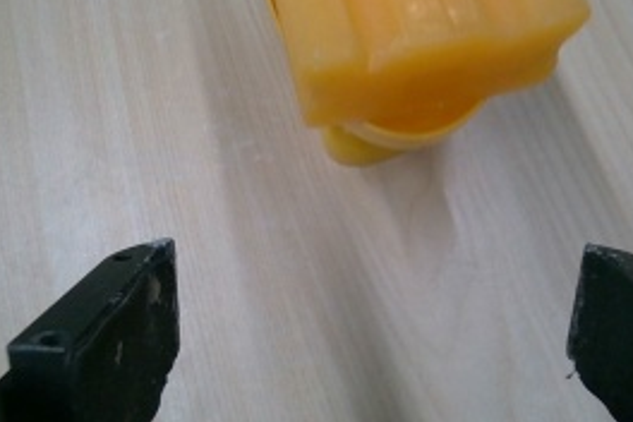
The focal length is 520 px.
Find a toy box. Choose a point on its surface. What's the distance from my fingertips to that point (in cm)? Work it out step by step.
Where the fingertips would meet: at (363, 269), depth ≈ 11.2 cm
Toy box: at (420, 34), depth ≈ 11.9 cm
Forward = object depth - fingertip depth = 11.9 - 11.2 = 0.7 cm
Right of the fingertips ≈ 1.4 cm
Down from the fingertips ≈ -5.3 cm
Straight-line distance = sqrt(forward^2 + right^2 + down^2) = sqrt(0.7^2 + 1.4^2 + (-5.3)^2) = 5.5 cm
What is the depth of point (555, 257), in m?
0.190
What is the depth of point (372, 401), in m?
0.177
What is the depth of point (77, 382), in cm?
6.4
